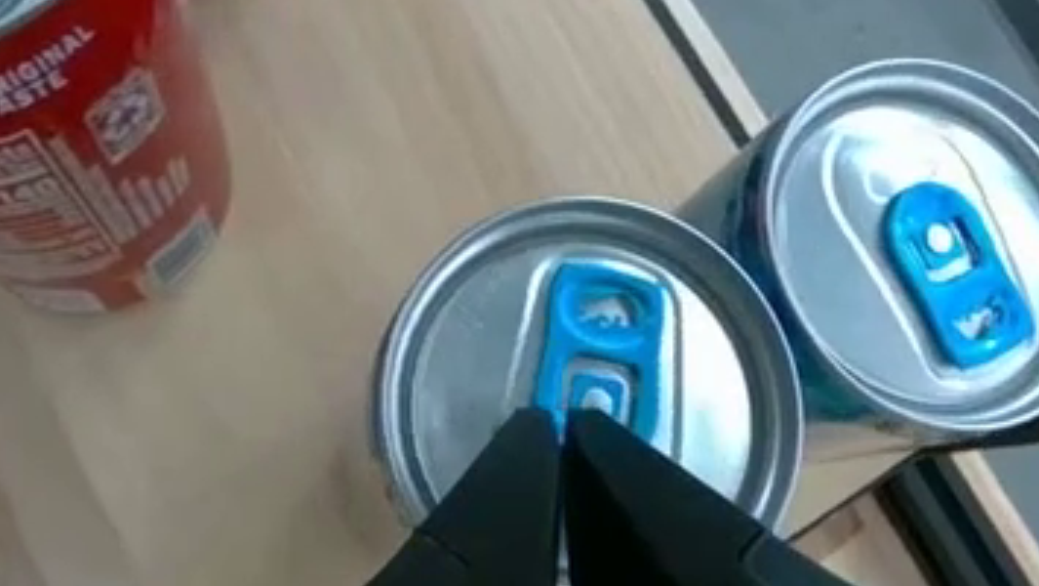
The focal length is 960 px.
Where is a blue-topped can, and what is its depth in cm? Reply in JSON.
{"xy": [905, 212], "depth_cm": 12.5}
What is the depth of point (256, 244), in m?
0.24
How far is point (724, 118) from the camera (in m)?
0.31
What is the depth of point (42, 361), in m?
0.23
